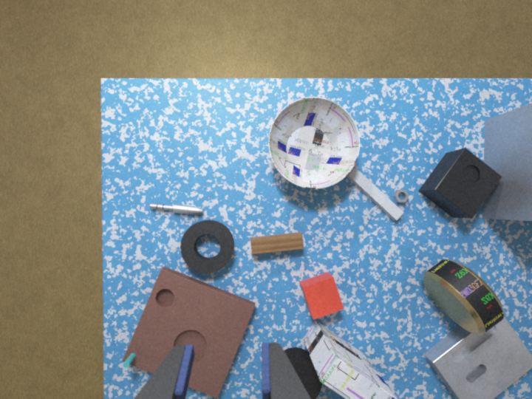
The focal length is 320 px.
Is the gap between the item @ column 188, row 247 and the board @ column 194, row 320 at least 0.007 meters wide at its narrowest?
yes
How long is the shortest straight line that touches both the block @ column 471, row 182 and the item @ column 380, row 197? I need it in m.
0.037
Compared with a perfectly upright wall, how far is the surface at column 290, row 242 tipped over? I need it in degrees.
90
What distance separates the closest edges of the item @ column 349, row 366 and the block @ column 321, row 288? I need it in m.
0.013
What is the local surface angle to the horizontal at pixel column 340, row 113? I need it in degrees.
63
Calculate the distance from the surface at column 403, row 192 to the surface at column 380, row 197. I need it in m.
0.033
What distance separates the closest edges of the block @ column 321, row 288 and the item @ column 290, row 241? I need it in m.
0.041
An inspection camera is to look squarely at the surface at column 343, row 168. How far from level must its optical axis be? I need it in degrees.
30
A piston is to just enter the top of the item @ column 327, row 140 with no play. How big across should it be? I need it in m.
0.105
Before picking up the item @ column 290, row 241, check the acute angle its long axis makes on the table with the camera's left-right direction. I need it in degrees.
6
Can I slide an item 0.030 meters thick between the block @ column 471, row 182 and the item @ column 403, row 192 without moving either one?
no
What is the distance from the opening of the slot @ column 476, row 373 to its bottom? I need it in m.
0.011
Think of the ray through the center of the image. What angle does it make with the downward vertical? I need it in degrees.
3
